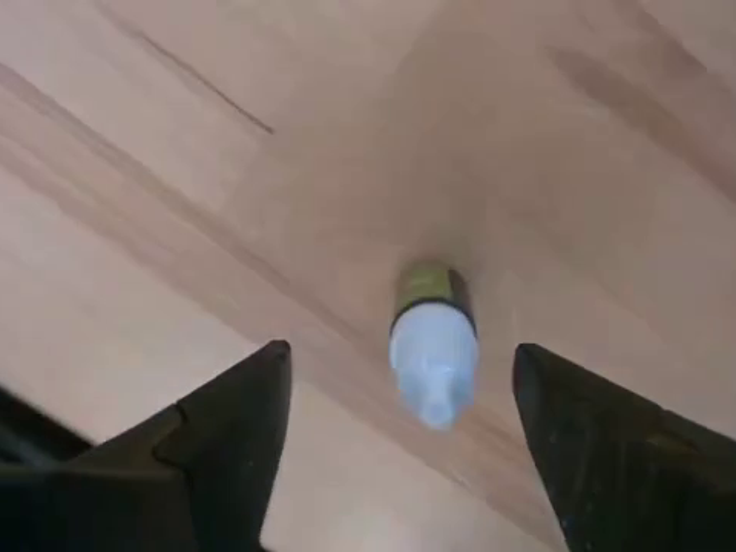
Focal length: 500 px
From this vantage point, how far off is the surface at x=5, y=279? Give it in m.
Close to 0.140m.

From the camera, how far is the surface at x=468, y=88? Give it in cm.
That's 10.9cm.

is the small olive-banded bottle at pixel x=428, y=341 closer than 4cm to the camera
No.

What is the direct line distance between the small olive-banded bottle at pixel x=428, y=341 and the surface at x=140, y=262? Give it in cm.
They're about 8.4cm apart.

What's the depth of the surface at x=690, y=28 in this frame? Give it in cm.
Somewhere near 10.1cm.

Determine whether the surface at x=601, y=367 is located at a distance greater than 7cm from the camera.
Yes.

